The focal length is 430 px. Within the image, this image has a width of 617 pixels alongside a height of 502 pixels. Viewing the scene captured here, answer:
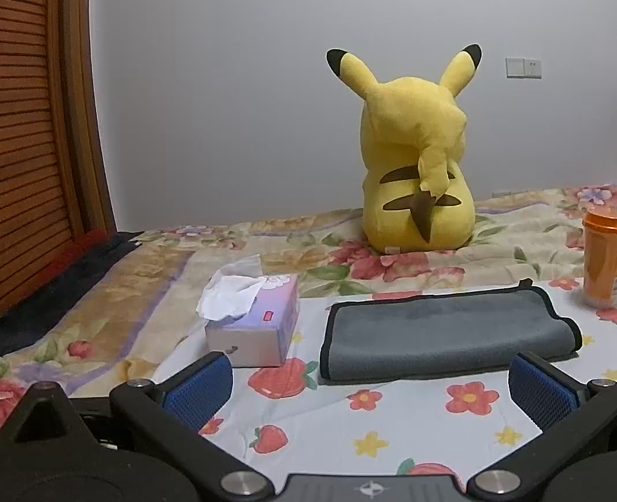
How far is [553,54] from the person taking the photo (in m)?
1.551

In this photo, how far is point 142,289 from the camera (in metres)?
0.763

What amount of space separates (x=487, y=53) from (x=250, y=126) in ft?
3.522

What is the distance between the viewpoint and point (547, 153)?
5.617ft

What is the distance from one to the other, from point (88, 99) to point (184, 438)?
2072 millimetres

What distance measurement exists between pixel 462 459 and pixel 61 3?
114.9cm

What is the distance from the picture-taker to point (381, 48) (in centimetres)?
164.6

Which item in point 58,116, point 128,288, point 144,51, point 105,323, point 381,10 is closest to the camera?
point 105,323

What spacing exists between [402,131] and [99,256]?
69.7cm

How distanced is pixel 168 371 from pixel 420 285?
1.379 feet

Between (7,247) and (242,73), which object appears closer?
(7,247)

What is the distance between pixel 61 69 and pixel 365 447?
39.10 inches

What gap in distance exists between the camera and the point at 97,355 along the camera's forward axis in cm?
56.0

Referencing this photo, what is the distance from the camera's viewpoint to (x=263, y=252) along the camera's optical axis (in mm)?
968

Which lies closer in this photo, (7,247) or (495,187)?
(7,247)

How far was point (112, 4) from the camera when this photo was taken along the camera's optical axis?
5.408 ft

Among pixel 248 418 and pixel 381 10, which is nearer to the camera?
pixel 248 418

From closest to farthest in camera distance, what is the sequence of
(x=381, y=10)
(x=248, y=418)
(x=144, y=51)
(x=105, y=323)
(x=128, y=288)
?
(x=248, y=418), (x=105, y=323), (x=128, y=288), (x=381, y=10), (x=144, y=51)

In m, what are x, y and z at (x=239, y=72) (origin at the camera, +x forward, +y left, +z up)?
(1.726, 0.314, 0.758)

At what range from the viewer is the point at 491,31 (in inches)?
61.50

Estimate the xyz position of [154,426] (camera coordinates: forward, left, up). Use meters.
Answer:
(0.079, 0.033, -0.035)

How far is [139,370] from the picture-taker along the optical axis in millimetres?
540

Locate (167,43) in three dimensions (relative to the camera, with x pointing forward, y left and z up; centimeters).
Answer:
(170.1, 66.1, 91.4)
